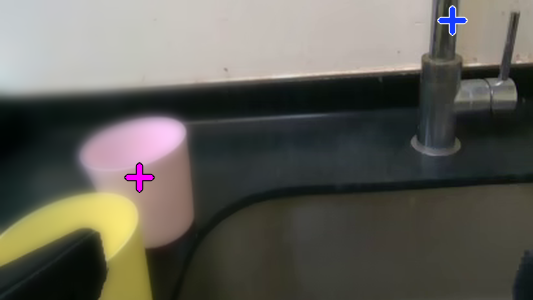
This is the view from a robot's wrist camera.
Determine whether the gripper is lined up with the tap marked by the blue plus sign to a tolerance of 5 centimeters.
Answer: nope
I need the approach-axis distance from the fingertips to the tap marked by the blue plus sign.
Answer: 29.7 centimeters
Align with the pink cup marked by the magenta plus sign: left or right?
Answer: left
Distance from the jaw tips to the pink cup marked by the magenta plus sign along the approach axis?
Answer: 15.8 centimeters
